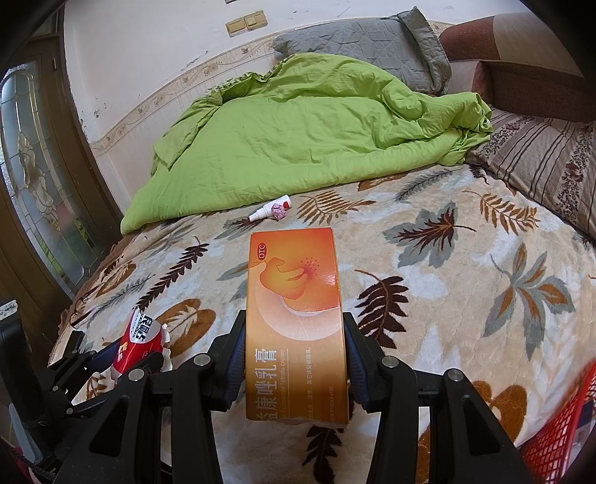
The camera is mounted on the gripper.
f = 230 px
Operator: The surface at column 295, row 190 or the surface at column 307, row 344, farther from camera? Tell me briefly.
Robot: The surface at column 295, row 190, it's more distant.
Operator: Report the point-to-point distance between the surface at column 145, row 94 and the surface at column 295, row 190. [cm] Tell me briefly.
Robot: About 98.5 cm.
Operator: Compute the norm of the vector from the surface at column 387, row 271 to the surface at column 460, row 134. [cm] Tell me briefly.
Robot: I get 51.0 cm.
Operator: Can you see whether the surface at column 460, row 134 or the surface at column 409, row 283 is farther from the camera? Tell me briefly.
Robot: My answer is the surface at column 460, row 134.
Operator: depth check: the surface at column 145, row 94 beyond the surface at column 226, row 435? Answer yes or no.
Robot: Yes
